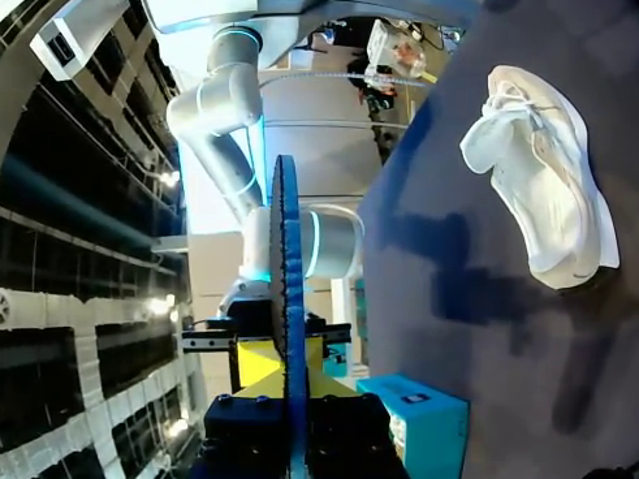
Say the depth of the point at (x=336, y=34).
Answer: Around 2.026 m.
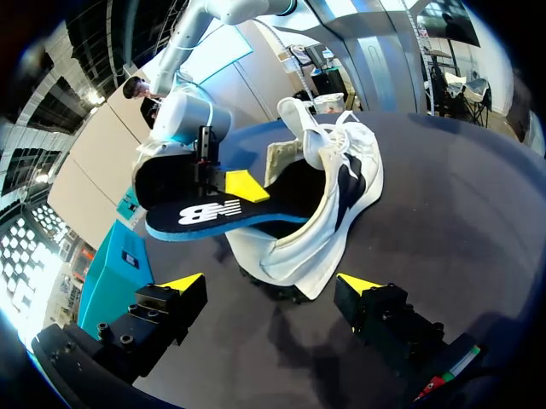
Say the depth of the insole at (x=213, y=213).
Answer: Around 0.121 m.
